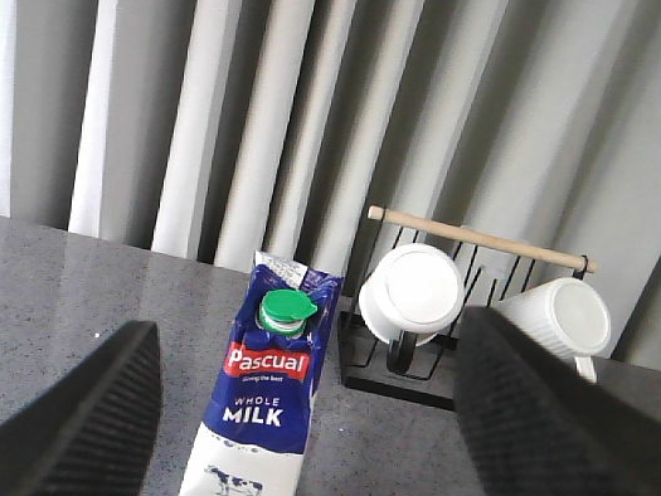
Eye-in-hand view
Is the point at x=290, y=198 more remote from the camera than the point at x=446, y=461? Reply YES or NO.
YES

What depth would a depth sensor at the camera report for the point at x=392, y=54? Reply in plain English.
Its depth is about 702mm.

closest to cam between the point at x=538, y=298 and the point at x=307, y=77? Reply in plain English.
Should be the point at x=538, y=298.

